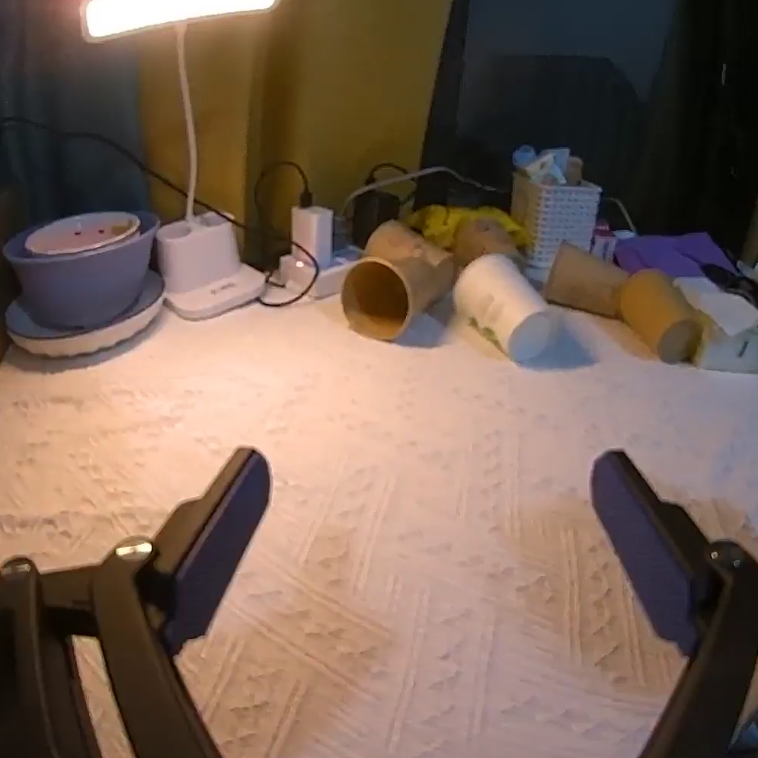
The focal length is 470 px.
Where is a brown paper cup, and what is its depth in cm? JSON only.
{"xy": [584, 283], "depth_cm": 47.7}
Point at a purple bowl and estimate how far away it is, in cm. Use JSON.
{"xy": [85, 289], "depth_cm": 31.4}
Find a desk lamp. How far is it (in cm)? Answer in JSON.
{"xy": [203, 272], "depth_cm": 43.8}
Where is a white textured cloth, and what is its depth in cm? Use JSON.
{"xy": [428, 609], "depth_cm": 19.2}
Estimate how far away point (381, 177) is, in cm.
52.9
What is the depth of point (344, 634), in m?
0.174
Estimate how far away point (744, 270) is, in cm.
57.4
